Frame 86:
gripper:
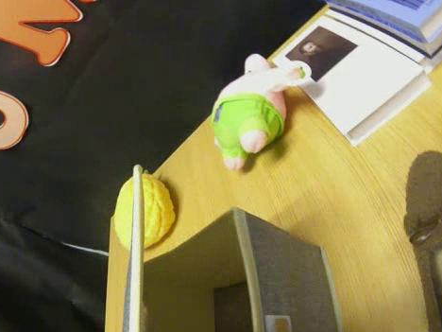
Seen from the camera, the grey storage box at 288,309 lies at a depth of 0.225 metres.
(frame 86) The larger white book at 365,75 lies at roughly 0.395 metres from the camera.
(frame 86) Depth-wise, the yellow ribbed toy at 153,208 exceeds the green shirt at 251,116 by 0.144 metres.
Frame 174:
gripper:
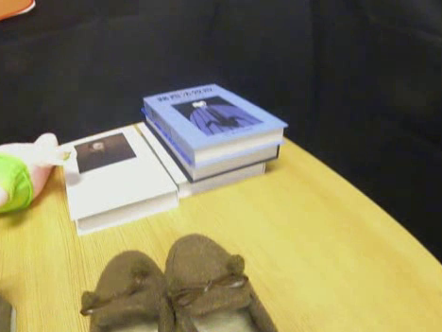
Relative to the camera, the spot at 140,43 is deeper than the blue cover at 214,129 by 0.235 metres.
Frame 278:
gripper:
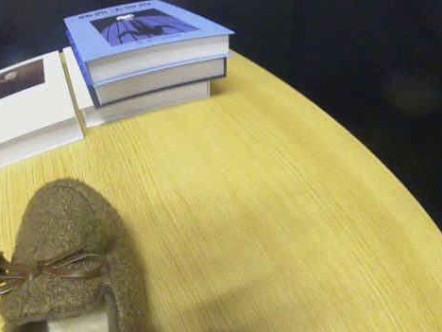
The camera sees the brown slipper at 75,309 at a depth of 0.124 metres.
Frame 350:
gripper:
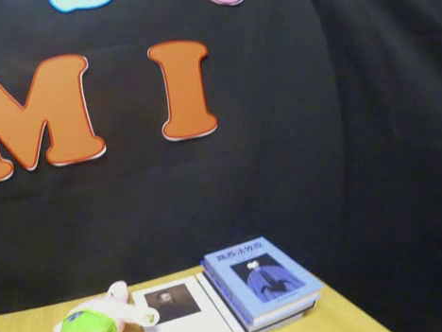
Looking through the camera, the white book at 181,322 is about 0.533 metres away.
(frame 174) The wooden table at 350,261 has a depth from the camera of 0.357 metres.
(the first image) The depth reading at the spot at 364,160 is 0.390 metres.
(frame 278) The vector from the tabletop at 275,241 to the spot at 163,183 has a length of 0.116 metres.
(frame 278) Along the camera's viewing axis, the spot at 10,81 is 0.383 metres out.
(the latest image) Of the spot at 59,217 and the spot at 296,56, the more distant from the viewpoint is the spot at 296,56.
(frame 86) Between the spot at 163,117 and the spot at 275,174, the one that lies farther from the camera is the spot at 163,117.
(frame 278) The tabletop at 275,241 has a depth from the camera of 0.239 metres.
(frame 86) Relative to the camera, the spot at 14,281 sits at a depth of 0.780 metres.
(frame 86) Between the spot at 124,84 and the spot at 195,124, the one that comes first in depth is the spot at 124,84.
